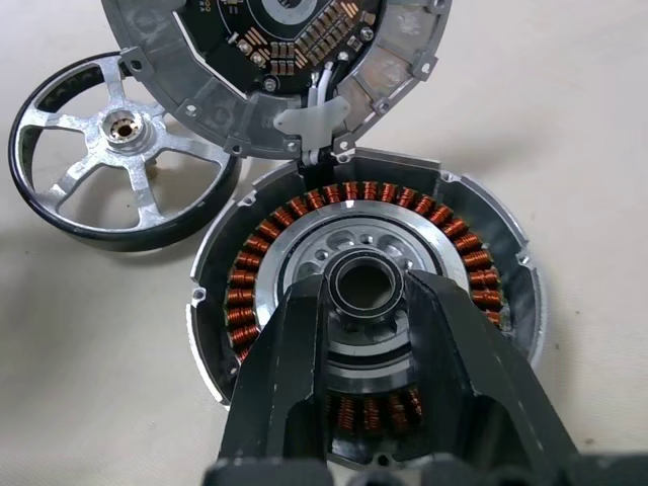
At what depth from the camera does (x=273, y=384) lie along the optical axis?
6.3 cm

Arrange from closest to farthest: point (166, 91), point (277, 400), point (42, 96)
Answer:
1. point (277, 400)
2. point (166, 91)
3. point (42, 96)

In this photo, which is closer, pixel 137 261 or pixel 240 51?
pixel 240 51

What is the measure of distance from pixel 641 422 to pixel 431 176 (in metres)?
0.090

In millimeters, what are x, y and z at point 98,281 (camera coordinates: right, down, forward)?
(-86, 16, 154)

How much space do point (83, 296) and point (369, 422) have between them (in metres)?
0.119

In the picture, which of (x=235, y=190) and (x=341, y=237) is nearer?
(x=341, y=237)

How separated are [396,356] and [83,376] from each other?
0.347ft

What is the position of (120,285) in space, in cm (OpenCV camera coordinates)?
(-7.6, 1.7, 15.2)

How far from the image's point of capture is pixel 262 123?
0.399 feet

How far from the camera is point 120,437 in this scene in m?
0.121

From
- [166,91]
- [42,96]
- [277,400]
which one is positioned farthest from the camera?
[42,96]

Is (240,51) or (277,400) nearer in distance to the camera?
(277,400)

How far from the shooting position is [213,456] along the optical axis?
0.379ft

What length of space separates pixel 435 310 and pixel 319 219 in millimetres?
58

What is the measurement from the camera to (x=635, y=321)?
123 mm

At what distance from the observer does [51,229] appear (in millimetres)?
171

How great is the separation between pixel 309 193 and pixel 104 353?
9.0cm

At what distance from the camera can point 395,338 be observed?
102 mm

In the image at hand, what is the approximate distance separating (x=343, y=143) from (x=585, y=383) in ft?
0.337

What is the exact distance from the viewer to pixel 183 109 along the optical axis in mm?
113

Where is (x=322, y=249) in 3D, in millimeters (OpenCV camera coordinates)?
(1, 2, 120)

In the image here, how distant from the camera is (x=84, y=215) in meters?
0.171
